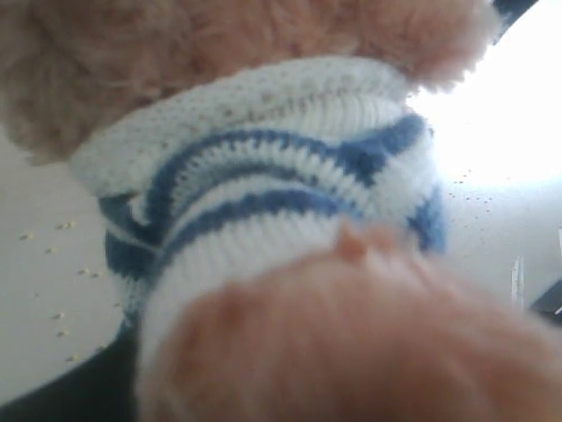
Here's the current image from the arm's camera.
In this image, which is closer: the spot at pixel 34,224 or the spot at pixel 554,317? Answer: The spot at pixel 34,224
In this image, which is closer: the spot at pixel 467,272 or the spot at pixel 104,285? Answer: The spot at pixel 104,285
In this image, which is closer: the spot at pixel 453,108 or the spot at pixel 12,171? Answer: The spot at pixel 12,171
How far from the camera would you say the spot at pixel 36,215 is? In inches, please. Answer: 8.1 in
how far apart the spot at pixel 36,215 and the spot at pixel 554,317
In inches, please. Answer: 19.2 in
What is the Euclidean distance between the spot at pixel 467,272 and the spot at pixel 12,171? In inches, please. Answer: 13.3 in
